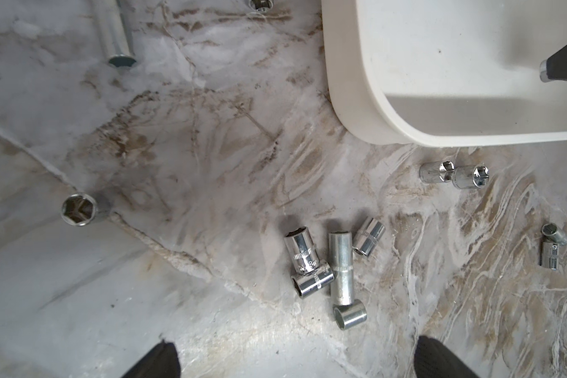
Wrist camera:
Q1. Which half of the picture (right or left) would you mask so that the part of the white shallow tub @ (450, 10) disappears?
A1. right

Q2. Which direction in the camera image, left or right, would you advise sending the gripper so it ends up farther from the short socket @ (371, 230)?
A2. left

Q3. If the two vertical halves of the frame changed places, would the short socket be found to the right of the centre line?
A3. no

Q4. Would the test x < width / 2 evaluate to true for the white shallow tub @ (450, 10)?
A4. no

